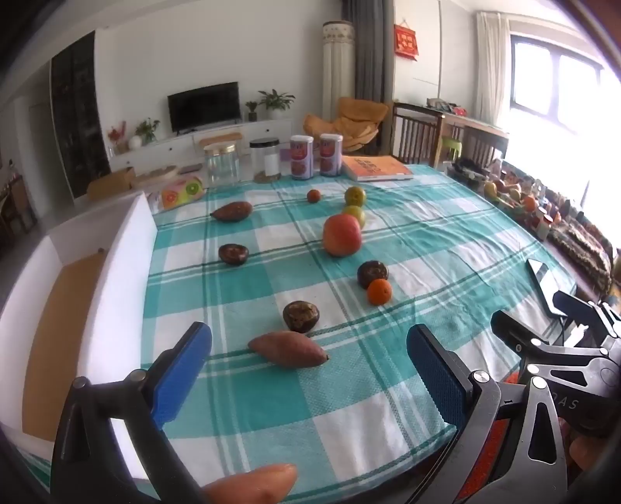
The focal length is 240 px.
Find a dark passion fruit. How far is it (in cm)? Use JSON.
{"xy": [301, 317], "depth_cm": 27.1}
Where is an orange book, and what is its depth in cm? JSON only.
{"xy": [375, 169], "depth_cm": 66.3}
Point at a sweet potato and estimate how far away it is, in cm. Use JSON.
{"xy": [288, 349], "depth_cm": 22.9}
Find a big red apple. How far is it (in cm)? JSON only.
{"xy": [342, 235], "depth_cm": 35.4}
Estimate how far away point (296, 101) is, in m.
2.521
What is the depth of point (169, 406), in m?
0.062
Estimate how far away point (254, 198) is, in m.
0.560
